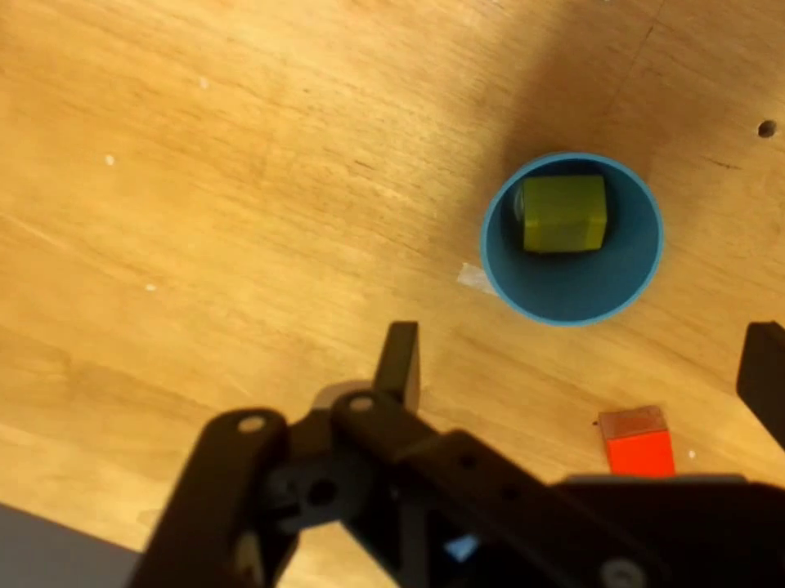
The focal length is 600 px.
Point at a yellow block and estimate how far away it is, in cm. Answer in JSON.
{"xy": [565, 213], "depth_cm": 31.2}
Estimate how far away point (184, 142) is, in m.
0.347
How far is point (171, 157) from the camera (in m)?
0.351
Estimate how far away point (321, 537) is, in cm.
45.0
